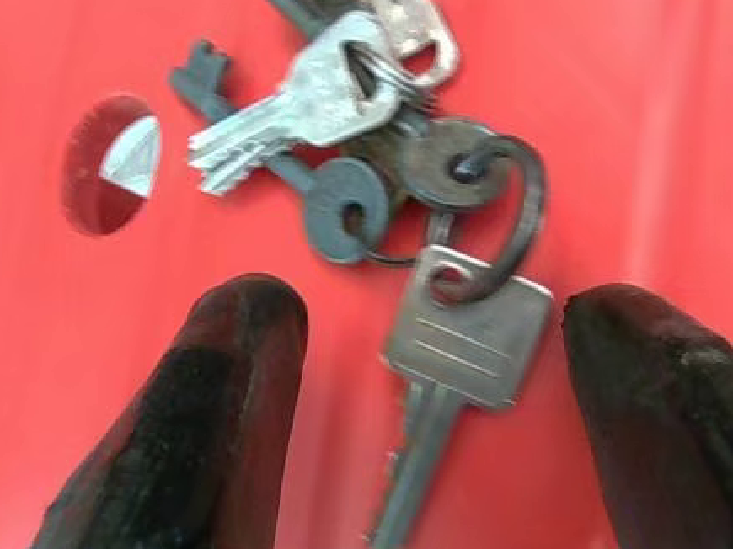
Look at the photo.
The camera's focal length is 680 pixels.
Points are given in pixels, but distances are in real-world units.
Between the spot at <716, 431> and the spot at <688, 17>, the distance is 79 mm.
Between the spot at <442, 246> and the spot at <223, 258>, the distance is 51 mm.
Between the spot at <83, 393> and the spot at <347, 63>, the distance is 87 mm.
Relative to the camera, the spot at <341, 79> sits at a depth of 120 mm.
